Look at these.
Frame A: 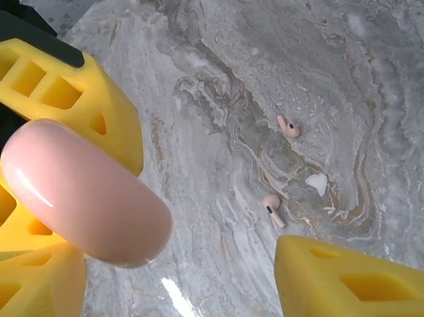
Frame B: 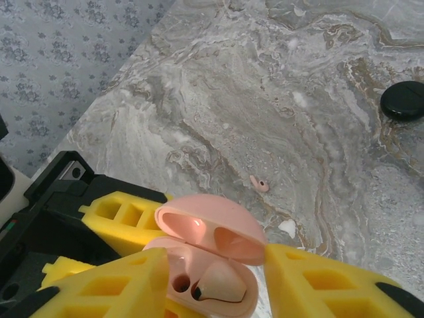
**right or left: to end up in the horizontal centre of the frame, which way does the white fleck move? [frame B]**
left

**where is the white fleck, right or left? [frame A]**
right

